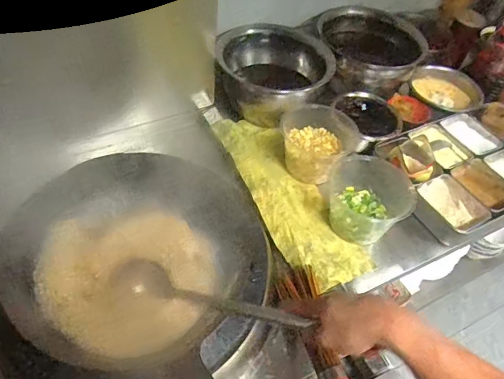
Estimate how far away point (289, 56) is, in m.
1.053
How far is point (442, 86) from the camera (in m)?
1.201
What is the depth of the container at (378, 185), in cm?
91.2
